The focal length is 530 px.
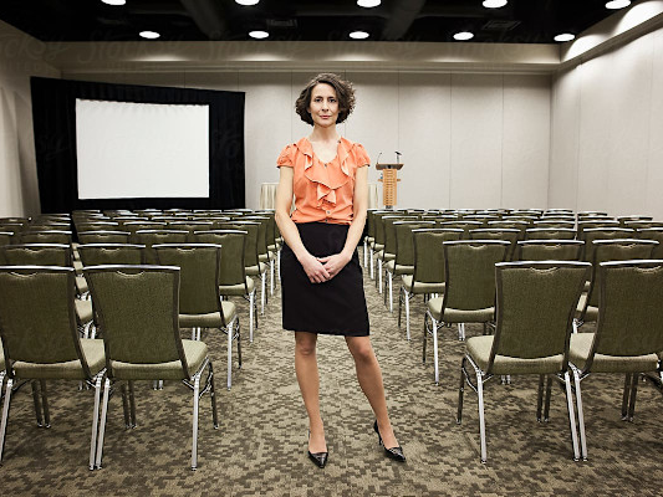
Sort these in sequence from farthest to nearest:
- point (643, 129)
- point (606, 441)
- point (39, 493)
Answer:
point (643, 129) → point (606, 441) → point (39, 493)

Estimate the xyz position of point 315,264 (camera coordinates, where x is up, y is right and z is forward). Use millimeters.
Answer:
(-62, -65, 2115)

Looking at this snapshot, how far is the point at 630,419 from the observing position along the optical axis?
2773 millimetres

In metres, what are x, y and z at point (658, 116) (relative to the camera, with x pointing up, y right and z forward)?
(2.13, 5.27, 8.53)

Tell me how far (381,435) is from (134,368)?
114cm

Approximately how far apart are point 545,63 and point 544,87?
963mm

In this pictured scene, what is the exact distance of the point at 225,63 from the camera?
11765 mm

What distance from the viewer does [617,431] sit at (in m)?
2.64

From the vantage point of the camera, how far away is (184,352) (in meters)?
2.44

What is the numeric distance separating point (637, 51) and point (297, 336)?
375 inches

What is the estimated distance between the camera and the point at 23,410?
2.93m

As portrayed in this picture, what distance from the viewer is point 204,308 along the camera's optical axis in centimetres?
320

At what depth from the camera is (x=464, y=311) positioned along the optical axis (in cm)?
323

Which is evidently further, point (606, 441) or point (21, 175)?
point (21, 175)

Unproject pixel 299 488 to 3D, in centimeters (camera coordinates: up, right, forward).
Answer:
(-96, -13, 211)

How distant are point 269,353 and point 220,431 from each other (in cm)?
132

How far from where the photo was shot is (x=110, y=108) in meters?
10.9

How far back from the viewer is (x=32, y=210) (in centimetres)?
1094

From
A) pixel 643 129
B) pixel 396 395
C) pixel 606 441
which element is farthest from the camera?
pixel 643 129

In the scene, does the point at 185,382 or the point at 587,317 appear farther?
the point at 587,317

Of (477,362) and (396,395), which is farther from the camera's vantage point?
(396,395)

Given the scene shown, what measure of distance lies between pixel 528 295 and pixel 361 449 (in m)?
1.03

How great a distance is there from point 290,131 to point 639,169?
7.48 meters
